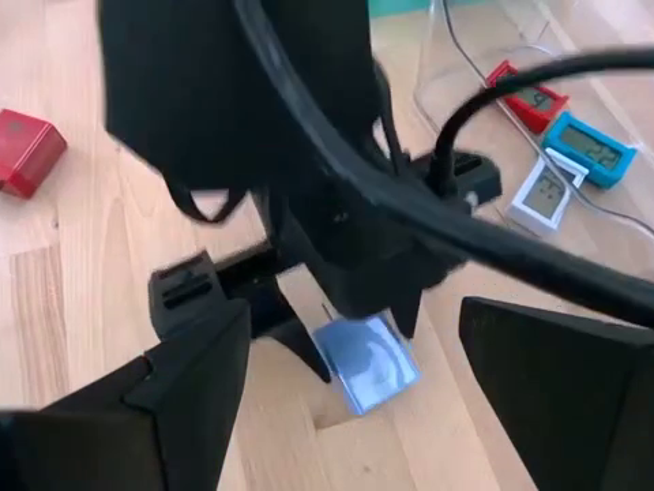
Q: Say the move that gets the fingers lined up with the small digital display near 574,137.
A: 190 mm to the right, 11 mm up.
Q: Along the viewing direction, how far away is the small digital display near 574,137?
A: 349 mm.
